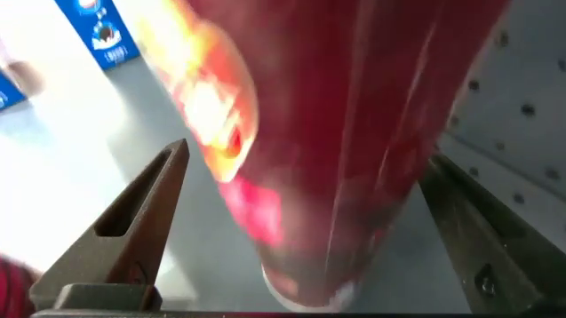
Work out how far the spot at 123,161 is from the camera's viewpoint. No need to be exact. 27 cm
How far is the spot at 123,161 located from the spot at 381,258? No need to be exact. 24 cm
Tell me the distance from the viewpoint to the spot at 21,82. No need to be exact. 36 cm
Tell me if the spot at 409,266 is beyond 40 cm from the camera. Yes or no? no
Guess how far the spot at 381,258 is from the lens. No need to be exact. 21 cm
